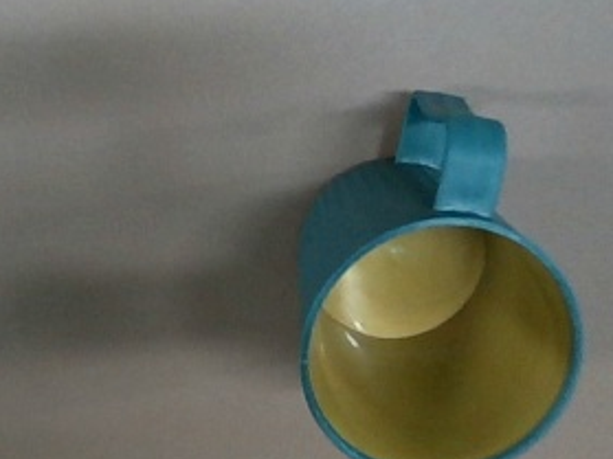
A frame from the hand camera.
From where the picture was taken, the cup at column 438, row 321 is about 33cm away.
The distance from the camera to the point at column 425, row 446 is 27cm.
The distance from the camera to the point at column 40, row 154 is 32cm.
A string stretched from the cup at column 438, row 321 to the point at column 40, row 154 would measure 16cm.
